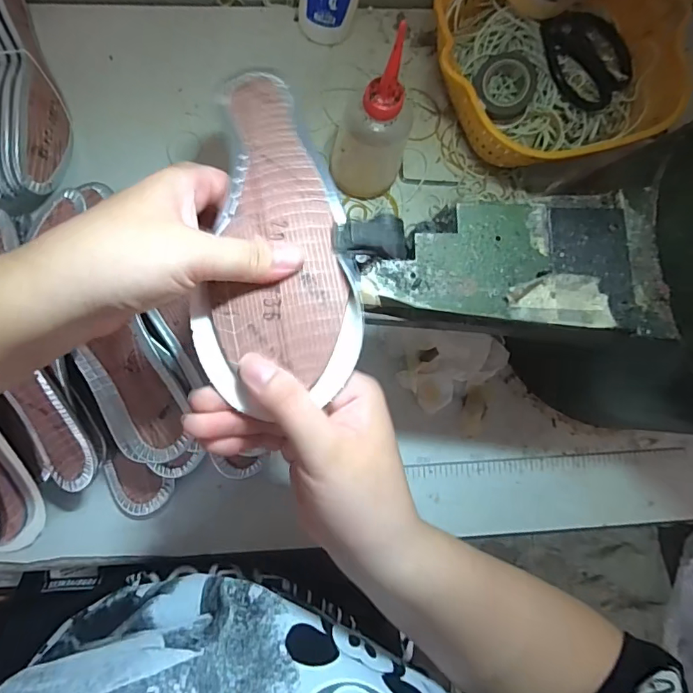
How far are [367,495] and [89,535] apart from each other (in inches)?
11.65

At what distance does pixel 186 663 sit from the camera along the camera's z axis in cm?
24.5

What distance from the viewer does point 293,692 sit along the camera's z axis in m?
0.24

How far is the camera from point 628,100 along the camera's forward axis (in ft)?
1.48

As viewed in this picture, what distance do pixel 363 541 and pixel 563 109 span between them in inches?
16.05

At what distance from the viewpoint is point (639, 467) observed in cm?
47.2

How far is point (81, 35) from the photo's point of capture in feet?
1.38

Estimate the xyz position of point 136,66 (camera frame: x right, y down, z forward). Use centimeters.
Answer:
(-20.7, -27.6, 42.7)

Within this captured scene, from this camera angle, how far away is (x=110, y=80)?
415 mm

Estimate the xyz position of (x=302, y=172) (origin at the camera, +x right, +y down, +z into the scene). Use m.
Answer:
(-0.026, -0.100, 0.260)

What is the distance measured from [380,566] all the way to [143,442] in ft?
0.64

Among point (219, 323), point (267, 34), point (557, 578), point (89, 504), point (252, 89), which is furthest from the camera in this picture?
point (557, 578)

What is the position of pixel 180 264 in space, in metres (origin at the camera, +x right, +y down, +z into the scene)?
(-0.072, -0.036, 0.196)

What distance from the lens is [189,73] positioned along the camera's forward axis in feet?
1.43

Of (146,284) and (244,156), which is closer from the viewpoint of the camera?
(146,284)

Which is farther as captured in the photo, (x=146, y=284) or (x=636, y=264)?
(x=636, y=264)

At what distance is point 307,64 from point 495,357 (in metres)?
0.34

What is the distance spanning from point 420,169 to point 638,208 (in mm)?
221

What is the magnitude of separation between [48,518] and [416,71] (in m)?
0.54

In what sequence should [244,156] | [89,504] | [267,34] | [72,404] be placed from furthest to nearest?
1. [267,34]
2. [89,504]
3. [72,404]
4. [244,156]

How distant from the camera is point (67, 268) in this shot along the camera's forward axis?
17.6 centimetres

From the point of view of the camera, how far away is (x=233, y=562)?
1.407 ft
